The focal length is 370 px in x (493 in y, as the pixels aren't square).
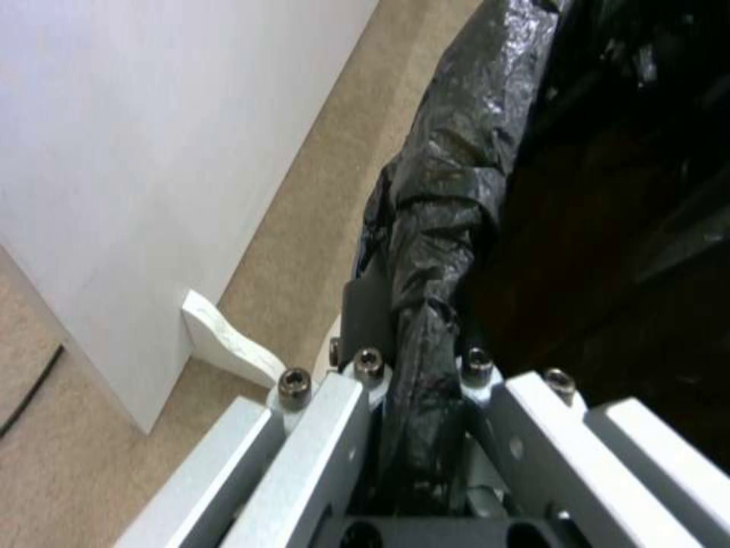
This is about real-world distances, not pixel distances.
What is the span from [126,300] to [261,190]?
11.61 inches

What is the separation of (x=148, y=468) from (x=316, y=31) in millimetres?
584

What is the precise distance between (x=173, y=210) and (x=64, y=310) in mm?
133

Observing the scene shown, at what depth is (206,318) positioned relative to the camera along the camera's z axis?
0.48 metres

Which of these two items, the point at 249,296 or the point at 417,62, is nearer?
the point at 249,296

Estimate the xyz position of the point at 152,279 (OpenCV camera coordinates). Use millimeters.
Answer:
(-227, 5, 396)

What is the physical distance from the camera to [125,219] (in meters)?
0.33

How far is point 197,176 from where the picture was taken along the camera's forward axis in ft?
1.39

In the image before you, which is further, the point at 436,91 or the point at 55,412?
the point at 55,412

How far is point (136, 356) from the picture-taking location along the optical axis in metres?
0.40

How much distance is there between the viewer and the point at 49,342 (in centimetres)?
52.7

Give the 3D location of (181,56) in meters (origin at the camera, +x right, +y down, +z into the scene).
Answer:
(-0.171, -0.151, 0.344)

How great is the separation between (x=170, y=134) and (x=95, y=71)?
9.8cm

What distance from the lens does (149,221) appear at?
36.5 centimetres

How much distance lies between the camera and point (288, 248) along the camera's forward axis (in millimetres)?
665

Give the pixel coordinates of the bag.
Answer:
(433, 251)

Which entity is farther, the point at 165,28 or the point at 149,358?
the point at 149,358

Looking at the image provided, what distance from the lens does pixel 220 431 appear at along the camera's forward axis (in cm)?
8.4
